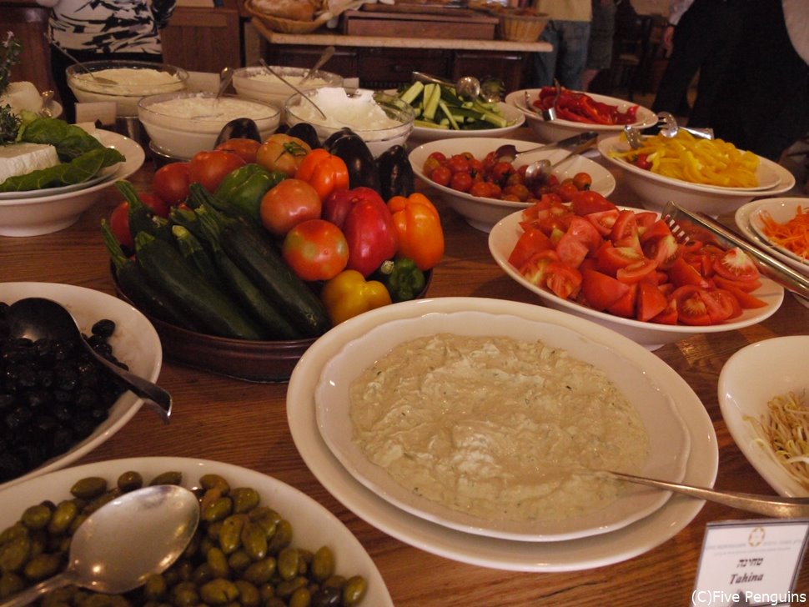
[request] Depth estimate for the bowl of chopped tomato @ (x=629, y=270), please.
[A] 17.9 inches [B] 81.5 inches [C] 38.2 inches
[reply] [C] 38.2 inches
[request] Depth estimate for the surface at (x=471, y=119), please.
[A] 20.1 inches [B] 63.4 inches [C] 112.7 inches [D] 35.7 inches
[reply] [B] 63.4 inches
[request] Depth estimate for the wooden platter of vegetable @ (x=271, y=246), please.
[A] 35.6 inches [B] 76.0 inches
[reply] [A] 35.6 inches
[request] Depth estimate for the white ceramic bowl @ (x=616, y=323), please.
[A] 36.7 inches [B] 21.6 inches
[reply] [A] 36.7 inches
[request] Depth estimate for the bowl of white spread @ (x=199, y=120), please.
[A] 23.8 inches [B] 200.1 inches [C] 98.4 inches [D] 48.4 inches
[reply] [D] 48.4 inches
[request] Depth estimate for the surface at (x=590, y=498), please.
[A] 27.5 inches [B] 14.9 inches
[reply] [A] 27.5 inches
